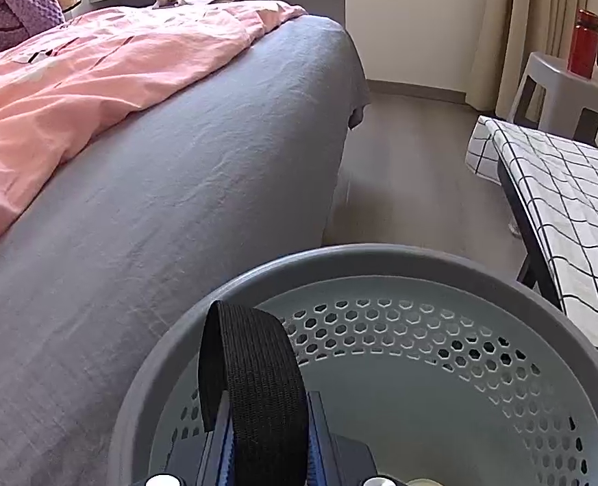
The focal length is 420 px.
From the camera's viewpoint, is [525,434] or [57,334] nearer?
[57,334]

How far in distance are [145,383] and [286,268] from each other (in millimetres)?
108

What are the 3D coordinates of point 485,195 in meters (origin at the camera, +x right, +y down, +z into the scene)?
(0.600, -0.169, 1.269)

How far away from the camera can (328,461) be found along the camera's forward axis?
3.22 inches

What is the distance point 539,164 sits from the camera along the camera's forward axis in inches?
15.85

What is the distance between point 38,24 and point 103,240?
161.1 cm

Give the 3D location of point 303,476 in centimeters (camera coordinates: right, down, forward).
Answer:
(0.2, 6.1, 9.9)

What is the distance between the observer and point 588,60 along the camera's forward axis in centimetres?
85.0

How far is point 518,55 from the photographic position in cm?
147.2

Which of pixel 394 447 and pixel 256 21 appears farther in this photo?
pixel 256 21

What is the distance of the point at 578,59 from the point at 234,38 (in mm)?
896

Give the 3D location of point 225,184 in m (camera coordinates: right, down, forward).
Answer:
(-0.058, -0.048, 0.336)

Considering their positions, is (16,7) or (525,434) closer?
(525,434)

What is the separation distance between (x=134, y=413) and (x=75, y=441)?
34 millimetres

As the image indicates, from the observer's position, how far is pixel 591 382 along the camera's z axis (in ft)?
0.606

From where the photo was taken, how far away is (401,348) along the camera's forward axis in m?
0.296

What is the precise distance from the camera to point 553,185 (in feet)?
1.230

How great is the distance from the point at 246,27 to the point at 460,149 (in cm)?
108.2

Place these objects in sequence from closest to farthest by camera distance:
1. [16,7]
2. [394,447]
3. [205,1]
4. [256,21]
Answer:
[394,447] → [256,21] → [16,7] → [205,1]

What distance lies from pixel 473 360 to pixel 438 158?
1299 millimetres

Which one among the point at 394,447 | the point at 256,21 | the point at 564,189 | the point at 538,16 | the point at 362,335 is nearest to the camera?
the point at 362,335

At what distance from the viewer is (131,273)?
24.1 centimetres

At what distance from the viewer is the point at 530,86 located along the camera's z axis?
1.017 metres
